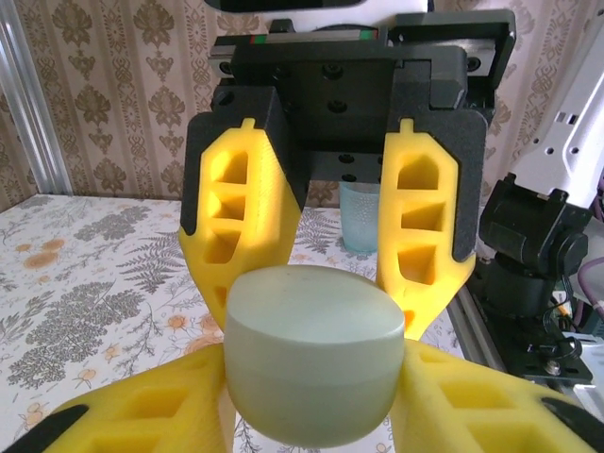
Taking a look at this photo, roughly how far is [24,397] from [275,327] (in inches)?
14.25

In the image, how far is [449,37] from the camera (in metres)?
0.11

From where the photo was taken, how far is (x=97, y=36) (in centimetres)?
61.4

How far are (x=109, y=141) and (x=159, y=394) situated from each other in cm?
74.8

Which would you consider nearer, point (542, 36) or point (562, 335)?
point (562, 335)

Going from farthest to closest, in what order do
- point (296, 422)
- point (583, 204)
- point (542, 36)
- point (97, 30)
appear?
point (97, 30) → point (542, 36) → point (583, 204) → point (296, 422)

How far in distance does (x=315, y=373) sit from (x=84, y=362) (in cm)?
36.7

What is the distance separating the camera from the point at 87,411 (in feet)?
0.20

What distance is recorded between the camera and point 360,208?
0.49 metres

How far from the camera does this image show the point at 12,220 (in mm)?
605

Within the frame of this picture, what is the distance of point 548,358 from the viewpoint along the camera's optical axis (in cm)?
34.6

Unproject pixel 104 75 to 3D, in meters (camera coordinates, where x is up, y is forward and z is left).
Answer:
(0.267, 0.644, 0.355)

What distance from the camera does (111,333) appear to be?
380 mm

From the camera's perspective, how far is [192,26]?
594 millimetres

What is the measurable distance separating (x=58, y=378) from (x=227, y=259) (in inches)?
12.55

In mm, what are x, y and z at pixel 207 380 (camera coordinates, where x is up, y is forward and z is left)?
(-30, 70, 19)

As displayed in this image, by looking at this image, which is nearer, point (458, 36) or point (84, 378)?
point (458, 36)

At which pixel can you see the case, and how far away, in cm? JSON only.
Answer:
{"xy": [311, 341], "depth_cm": 6.5}
